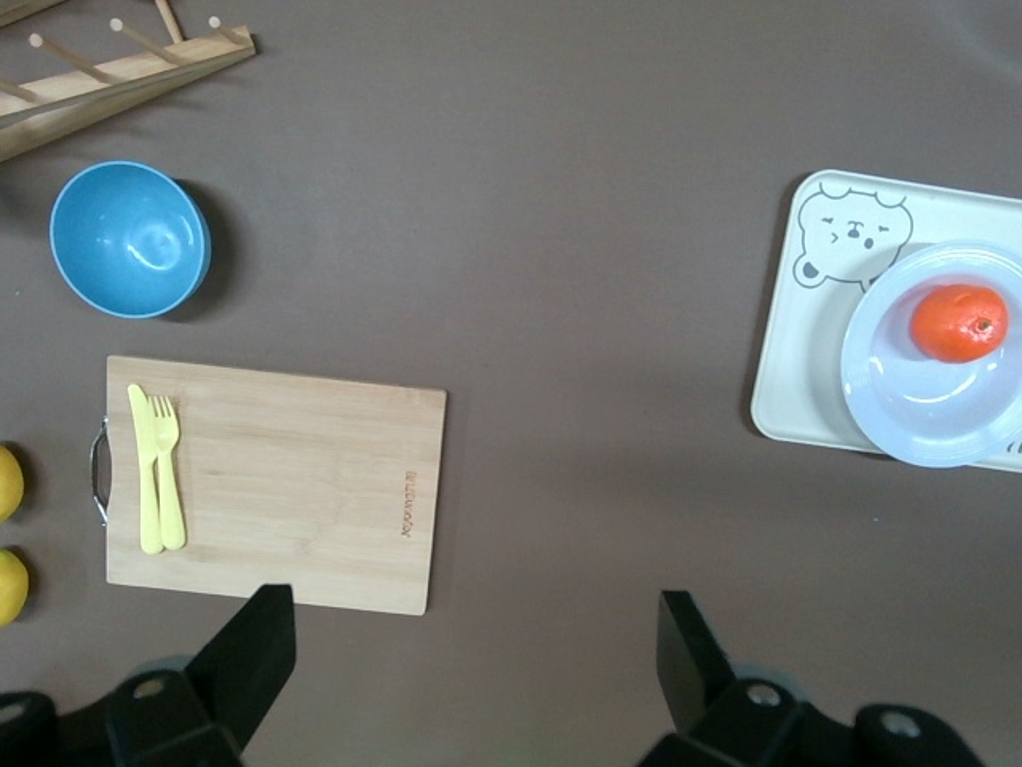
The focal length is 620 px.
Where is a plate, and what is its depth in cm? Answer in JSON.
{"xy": [934, 414], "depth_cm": 62.7}
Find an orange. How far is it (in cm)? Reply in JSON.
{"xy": [960, 323], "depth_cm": 55.5}
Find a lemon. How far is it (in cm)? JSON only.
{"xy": [11, 480], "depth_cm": 59.5}
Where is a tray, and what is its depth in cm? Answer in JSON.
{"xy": [853, 222], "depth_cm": 59.9}
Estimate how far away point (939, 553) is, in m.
0.654
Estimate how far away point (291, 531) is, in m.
0.628
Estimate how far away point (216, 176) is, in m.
0.581
